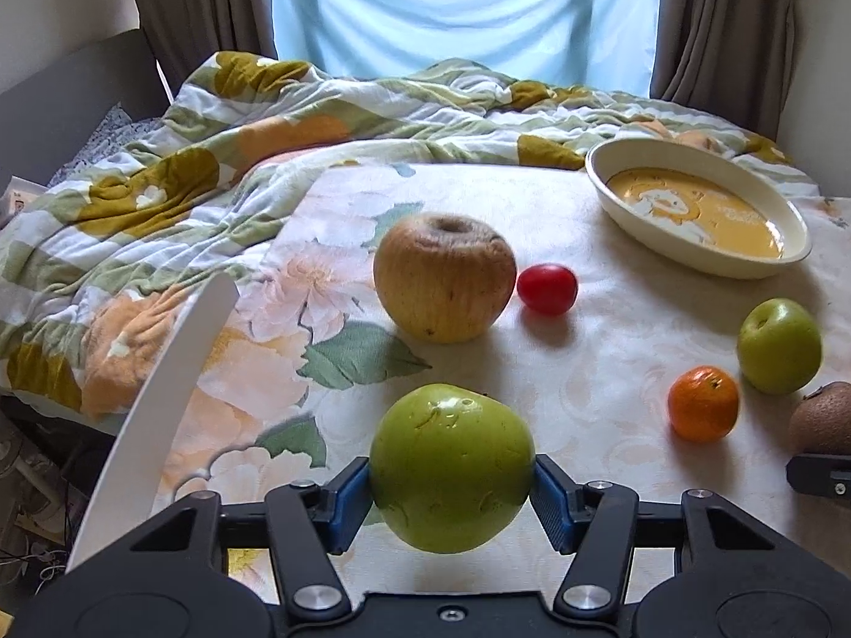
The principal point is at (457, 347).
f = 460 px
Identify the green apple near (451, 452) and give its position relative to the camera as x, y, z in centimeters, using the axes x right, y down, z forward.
(0.0, 2.4, 12.0)
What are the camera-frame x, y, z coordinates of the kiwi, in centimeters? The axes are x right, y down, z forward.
(17.8, 2.7, 15.5)
